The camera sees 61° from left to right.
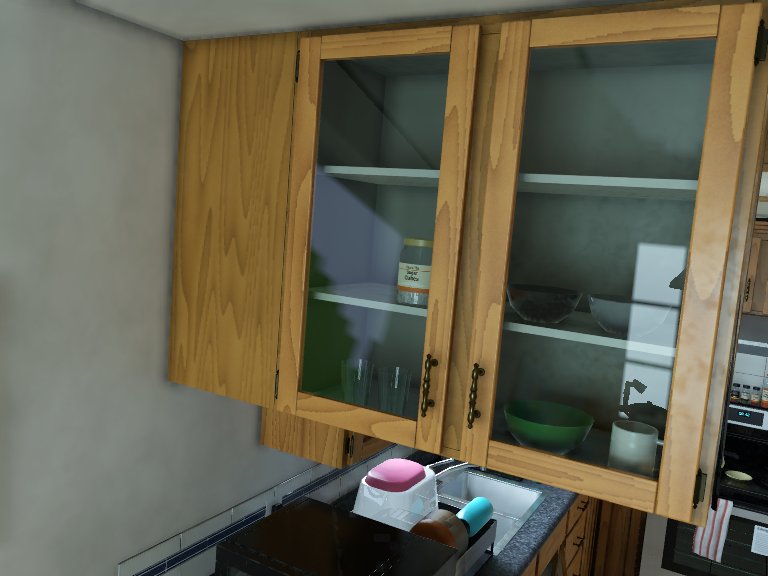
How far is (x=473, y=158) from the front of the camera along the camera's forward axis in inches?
48.25

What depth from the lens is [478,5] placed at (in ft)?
3.782

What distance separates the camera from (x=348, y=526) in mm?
1770

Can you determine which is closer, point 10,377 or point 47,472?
point 10,377

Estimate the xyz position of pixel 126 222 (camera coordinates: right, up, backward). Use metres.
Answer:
(-0.594, 0.151, -1.504)

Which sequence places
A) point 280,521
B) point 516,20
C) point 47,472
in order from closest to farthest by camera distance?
1. point 516,20
2. point 47,472
3. point 280,521

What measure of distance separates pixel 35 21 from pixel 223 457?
120.9 centimetres

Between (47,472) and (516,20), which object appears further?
(47,472)

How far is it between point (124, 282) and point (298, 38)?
0.683 metres

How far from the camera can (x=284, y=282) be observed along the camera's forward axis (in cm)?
146.4

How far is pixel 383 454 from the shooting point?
276.3cm

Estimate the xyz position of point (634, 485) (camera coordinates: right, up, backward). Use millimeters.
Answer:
(420, -332, -1094)

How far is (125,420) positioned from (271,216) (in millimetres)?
615

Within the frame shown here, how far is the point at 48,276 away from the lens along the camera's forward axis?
4.441ft

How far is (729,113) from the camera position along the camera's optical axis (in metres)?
0.995

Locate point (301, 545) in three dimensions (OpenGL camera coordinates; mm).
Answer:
(-209, -652, -1649)

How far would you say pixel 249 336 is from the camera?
5.000 feet

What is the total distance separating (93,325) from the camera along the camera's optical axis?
57.54 inches

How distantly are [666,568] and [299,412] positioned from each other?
108.61 inches

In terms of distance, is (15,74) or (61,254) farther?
(61,254)

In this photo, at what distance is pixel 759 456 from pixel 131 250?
3560 millimetres

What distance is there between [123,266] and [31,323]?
0.246m

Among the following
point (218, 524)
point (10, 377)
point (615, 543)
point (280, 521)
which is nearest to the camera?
point (10, 377)
